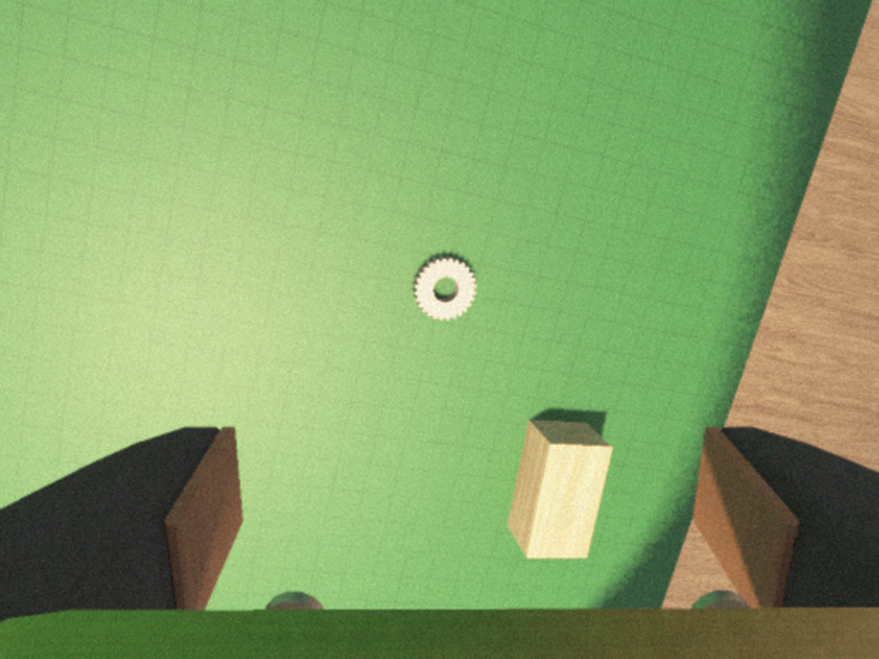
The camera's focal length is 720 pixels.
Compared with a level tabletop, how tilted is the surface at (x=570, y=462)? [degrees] 0
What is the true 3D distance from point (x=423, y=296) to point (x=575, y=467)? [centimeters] 12.1
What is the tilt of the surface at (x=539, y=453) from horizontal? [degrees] 89
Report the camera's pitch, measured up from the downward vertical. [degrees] 21
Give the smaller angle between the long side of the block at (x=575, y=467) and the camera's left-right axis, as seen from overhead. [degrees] 81
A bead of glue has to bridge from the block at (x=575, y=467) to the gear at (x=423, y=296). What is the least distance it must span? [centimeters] 7.7
